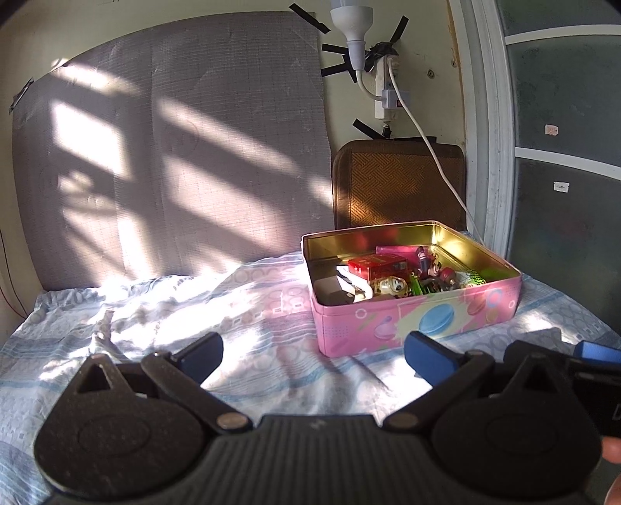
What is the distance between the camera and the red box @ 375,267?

44.0 cm

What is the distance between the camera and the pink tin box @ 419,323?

33.0 cm

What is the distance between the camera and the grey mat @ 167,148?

47.8 cm

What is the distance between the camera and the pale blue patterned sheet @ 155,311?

46.1 cm

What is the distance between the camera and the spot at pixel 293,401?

27.0 cm

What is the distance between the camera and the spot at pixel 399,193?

61.7 cm

